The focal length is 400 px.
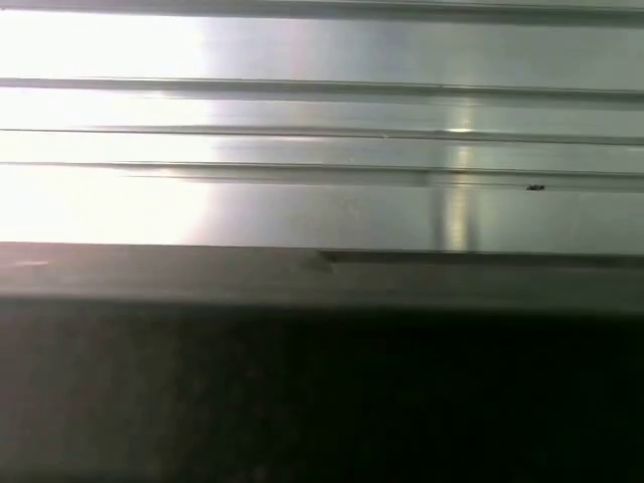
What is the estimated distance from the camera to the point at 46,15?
7.49 inches

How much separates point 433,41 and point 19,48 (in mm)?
200

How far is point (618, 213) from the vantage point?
0.667ft

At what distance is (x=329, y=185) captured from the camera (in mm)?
202

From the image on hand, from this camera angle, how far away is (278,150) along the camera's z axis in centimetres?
19.8

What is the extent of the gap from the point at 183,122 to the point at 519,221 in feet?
0.586

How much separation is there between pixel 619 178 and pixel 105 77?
263 mm

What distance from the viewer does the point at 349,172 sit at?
0.662ft

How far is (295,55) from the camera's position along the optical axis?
0.192 m

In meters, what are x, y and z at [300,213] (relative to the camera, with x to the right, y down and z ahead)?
(-0.010, -0.016, 0.203)

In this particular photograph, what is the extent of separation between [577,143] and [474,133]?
0.175ft

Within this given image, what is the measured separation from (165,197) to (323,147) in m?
0.083

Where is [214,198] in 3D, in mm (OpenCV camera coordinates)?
(-53, -24, 202)

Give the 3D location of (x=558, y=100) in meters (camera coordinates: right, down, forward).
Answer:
(0.119, -0.073, 0.197)

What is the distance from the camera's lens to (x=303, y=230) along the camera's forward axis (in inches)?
7.98

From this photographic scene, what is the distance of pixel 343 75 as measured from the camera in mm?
194

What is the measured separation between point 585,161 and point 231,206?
180mm

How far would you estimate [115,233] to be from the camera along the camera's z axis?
202 millimetres
